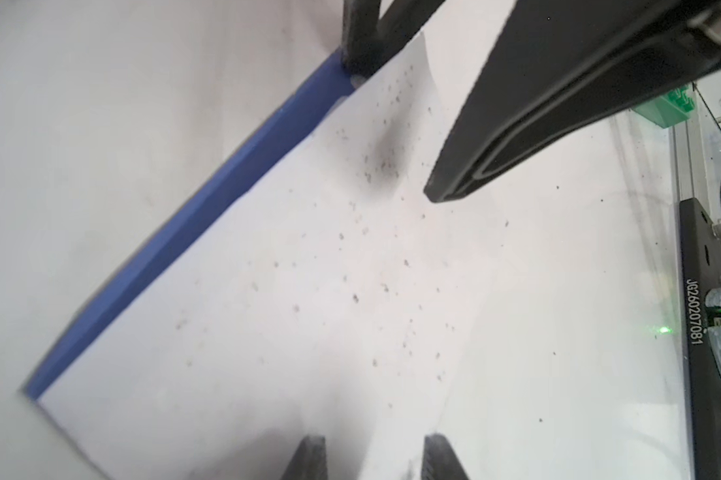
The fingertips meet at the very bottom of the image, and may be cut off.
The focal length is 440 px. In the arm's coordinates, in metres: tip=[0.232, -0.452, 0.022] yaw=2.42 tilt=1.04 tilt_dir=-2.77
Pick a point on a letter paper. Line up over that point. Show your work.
Letter paper: pixel (298, 275)
Spot straight below the gripper: (343, 458)
Error right in the image ≈ -0.016 m
Error up in the image ≈ 0.039 m
Image right, in the arm's axes = (cos(yaw), sin(yaw)) = (cos(2.42), sin(2.42)) = (-0.751, 0.661)
Image up, in the arm's axes = (-sin(yaw), cos(yaw)) = (-0.661, -0.751)
Move = error right × image right + error up × image up = -0.016 × (-0.751, 0.661) + 0.039 × (-0.661, -0.751) = (-0.014, -0.040) m
New position = tip + move = (0.232, -0.452) + (-0.014, -0.040) = (0.218, -0.492) m
Length of the move = √((-0.014)² + (-0.040)²) = 0.042 m
Lined up before the move (within 0.02 m)? 0.042 ≥ 0.02, so no
